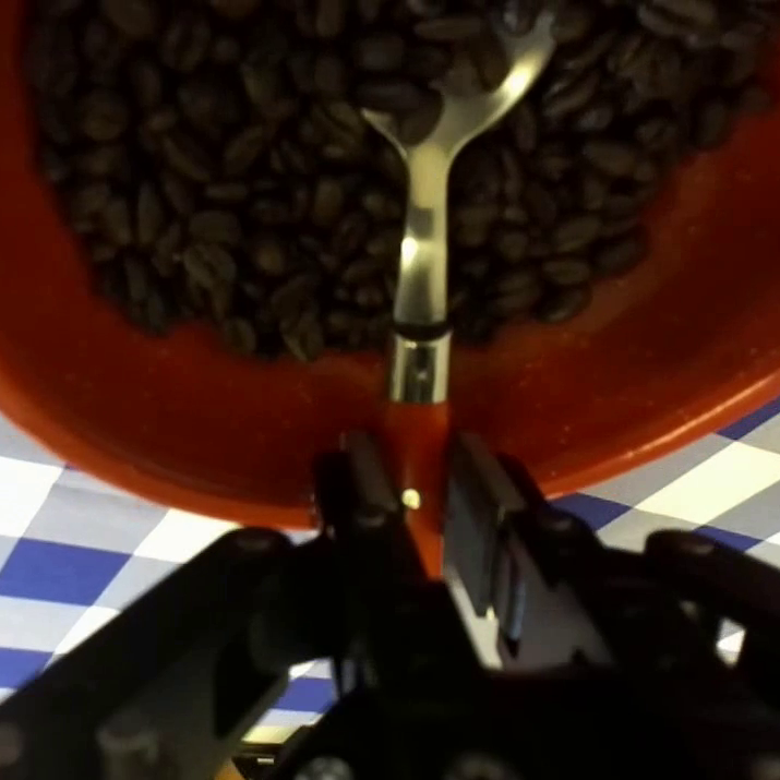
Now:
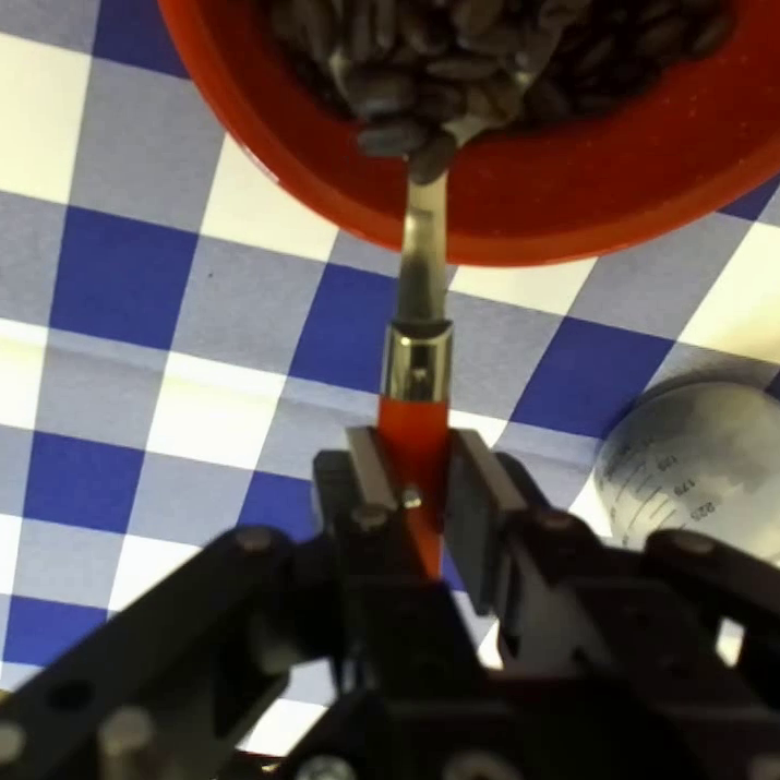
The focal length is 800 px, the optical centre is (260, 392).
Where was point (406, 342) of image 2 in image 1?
moved
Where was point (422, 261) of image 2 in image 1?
moved
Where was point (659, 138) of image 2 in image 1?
[488, 379]
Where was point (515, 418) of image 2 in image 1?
hidden
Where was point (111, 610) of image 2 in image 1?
out of view
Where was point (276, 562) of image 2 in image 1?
on the gripper
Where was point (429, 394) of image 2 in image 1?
moved
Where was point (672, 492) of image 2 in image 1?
hidden
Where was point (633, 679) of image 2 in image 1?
on the gripper
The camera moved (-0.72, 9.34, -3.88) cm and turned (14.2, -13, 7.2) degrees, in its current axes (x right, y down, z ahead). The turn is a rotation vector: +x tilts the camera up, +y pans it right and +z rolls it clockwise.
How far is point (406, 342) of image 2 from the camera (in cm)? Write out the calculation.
Match in image 1: it moved, so can't triangulate
Depth by eye ≈ 15.5 cm
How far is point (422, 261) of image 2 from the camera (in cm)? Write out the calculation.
Match in image 1: it moved, so can't triangulate
Depth by eye ≈ 15.4 cm
